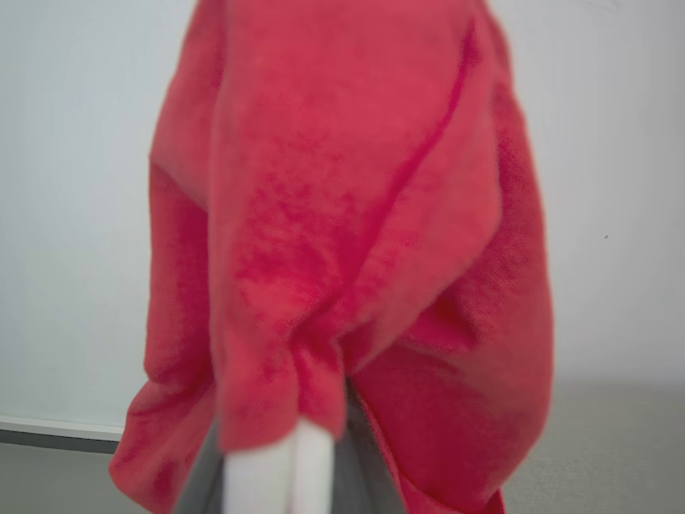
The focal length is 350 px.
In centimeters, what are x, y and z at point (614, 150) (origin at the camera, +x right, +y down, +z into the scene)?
(35.5, -13.9, 49.9)

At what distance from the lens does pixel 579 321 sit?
1.871 feet

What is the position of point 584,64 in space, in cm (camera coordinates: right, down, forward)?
(29.3, -23.4, 46.4)

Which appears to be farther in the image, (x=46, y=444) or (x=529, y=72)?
(x=46, y=444)

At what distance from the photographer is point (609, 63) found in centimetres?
46.6

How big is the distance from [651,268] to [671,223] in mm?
68

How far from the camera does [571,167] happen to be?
501mm

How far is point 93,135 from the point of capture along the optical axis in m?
0.430

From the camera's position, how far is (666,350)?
600mm

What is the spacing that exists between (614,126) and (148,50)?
0.597 metres

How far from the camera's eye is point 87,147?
1.421ft

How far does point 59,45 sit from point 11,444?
0.750 metres

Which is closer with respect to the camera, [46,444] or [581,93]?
[581,93]

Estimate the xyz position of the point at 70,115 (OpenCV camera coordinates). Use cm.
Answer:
(-35.4, -18.7, 42.0)

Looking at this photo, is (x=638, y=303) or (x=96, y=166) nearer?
(x=96, y=166)

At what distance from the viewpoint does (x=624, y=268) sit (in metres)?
0.550

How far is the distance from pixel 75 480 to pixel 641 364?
1.030 m

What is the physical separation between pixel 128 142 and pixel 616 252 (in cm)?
70.1

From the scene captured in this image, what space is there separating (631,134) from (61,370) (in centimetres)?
92.8

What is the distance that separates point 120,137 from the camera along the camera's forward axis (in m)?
0.435

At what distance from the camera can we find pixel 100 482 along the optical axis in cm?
56.5
